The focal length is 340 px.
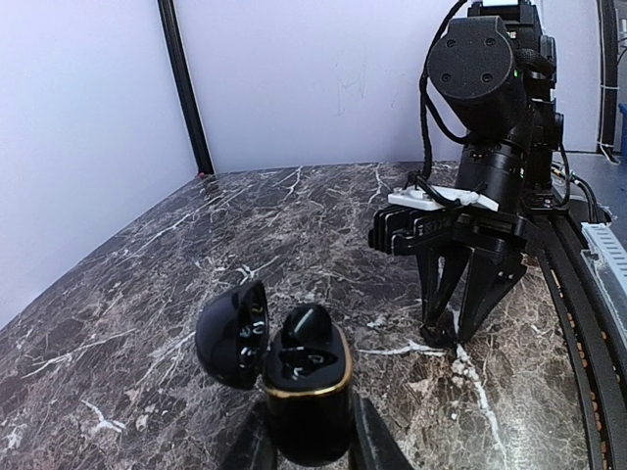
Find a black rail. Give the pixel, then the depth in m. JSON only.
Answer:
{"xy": [578, 294], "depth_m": 0.248}

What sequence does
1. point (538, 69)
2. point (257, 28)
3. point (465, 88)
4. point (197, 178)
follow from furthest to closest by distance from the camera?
point (197, 178) → point (257, 28) → point (538, 69) → point (465, 88)

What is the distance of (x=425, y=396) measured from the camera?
0.212 m

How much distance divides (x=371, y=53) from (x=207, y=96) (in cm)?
43.9

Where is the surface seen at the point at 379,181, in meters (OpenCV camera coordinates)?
(0.131, -0.097, 0.581)

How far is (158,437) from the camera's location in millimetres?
211

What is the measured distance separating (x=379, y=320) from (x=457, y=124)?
1.760ft

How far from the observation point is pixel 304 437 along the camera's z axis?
7.0 cm

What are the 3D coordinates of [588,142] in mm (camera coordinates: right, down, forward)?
(626, -208, 540)

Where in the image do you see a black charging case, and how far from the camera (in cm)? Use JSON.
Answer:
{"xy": [309, 397], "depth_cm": 6.7}

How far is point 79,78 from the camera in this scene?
51.5 cm

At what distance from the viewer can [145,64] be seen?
675 millimetres

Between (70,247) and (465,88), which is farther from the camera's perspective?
(70,247)

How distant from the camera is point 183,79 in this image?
0.782m

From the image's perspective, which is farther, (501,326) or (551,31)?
(551,31)

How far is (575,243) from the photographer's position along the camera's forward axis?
1.020ft

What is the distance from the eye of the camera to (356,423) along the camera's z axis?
0.253ft

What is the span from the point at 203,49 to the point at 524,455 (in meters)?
0.945

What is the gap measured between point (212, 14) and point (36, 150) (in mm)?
523
